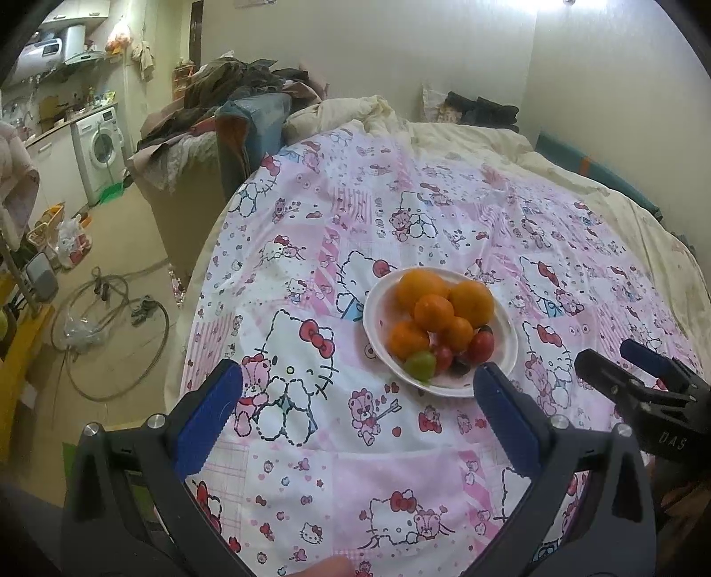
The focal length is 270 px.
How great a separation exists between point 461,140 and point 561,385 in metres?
1.21

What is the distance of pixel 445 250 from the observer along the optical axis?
42.8 cm

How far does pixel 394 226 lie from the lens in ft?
1.57

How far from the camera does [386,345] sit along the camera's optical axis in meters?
0.29

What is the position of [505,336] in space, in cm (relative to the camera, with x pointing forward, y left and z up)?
(31.3, -19.1, -6.7)

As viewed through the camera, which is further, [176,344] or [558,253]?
[558,253]

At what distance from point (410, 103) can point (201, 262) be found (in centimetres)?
154.8

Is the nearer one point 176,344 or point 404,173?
point 176,344

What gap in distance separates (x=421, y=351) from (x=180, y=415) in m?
0.24

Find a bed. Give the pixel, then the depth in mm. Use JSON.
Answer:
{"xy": [445, 213], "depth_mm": 541}

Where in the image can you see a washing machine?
(100, 147)

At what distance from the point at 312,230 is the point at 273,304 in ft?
0.51

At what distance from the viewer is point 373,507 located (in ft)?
0.56

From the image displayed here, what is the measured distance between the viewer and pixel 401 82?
1267 millimetres

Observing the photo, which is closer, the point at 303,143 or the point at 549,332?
the point at 549,332

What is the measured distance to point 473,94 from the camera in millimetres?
1310

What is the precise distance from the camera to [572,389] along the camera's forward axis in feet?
0.85

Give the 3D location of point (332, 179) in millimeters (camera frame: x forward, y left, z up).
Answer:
(532, 52, 217)

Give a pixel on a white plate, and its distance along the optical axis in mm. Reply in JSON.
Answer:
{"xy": [507, 355], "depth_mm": 290}

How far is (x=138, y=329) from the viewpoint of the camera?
77.7cm
